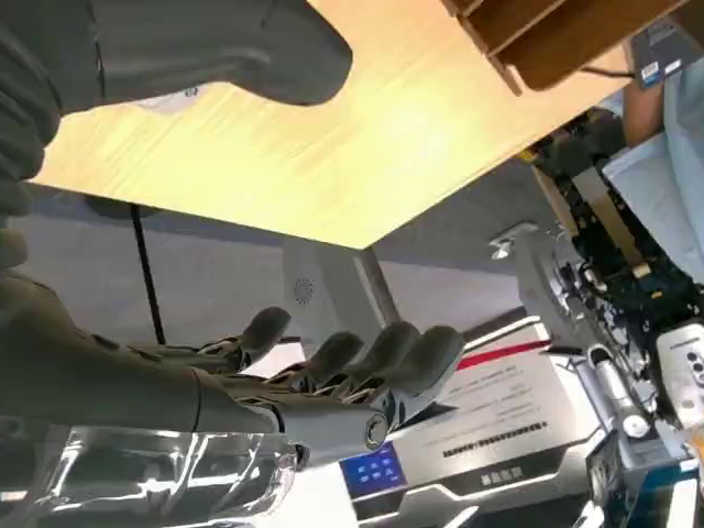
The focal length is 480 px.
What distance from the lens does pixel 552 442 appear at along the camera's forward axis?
7314mm

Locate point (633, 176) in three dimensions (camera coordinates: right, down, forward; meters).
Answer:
(0.509, -0.159, 0.860)

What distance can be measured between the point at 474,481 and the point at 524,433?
4.091 feet

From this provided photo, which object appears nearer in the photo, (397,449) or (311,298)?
(311,298)

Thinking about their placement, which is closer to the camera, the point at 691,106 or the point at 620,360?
the point at 691,106

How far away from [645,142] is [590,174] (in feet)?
4.621

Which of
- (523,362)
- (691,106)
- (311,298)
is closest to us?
(691,106)

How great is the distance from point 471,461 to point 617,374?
6880 mm

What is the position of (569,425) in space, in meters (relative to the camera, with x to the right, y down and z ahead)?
(3.302, 2.455, 7.189)

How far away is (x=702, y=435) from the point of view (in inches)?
67.33

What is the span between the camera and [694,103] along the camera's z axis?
31.63 inches

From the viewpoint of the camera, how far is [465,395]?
8176 millimetres

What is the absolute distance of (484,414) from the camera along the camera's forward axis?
7.980 metres

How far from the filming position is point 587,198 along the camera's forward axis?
214.0 cm

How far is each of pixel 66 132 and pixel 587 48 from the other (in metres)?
0.334

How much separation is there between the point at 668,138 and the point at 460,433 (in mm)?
8140

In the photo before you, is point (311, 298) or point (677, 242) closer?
point (677, 242)

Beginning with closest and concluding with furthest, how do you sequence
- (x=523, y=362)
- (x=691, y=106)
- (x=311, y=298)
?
1. (x=691, y=106)
2. (x=311, y=298)
3. (x=523, y=362)

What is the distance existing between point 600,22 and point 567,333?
351.3 centimetres

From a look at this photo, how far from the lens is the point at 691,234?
806 mm

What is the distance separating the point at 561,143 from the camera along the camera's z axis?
2170 mm

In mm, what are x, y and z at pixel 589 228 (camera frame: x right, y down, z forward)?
(1053, -159, 2113)

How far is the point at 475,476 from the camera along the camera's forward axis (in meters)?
7.985
